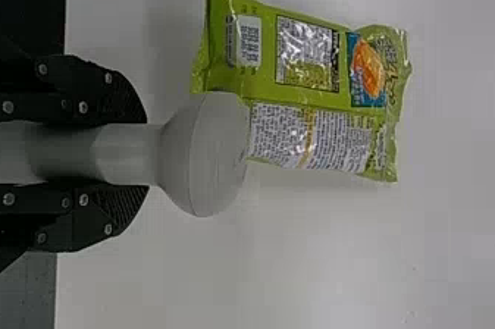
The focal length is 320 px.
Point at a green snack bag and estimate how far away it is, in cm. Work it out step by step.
Pixel: (316, 74)
Opposite edges: (287, 168), (311, 18)
Apparent span = sqrt((311 - 287)^2 + (168 - 18)^2) = 152 px
Actual span ≈ 13.3 cm
Distance from the camera = focal length * actual span / apparent span = 320 * 13.3 / 152 = 28.0 cm
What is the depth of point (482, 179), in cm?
42.7
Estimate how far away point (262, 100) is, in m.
0.257
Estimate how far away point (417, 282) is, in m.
0.388
